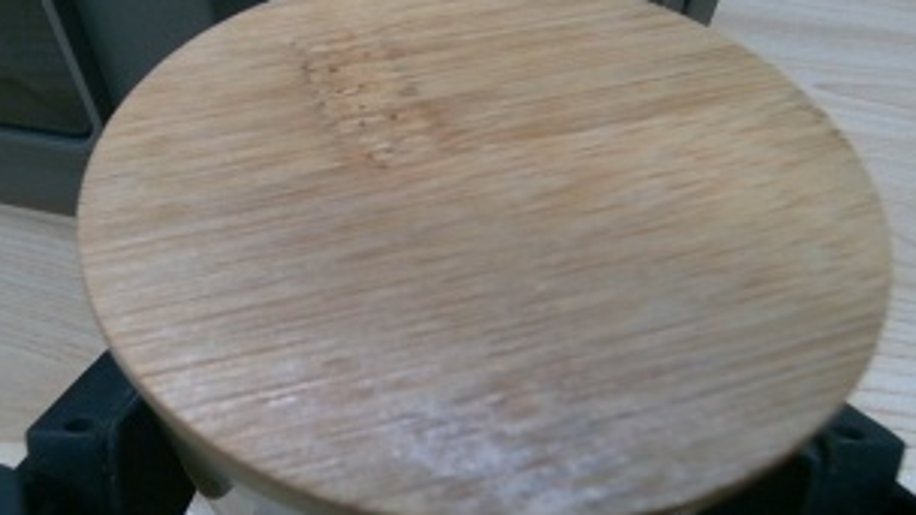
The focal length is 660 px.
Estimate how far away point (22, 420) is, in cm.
14.2
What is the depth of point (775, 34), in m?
0.229
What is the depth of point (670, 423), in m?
0.037
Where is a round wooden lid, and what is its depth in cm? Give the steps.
Pixel: (483, 239)
Edge pixels: (82, 257), (887, 257)
Size in the image = 887 − 82 = 805 px
Actual size ≈ 5.4 cm
Depth = focal length × actual size ÷ size in the image = 660 × 5.4 ÷ 805 = 4.4 cm
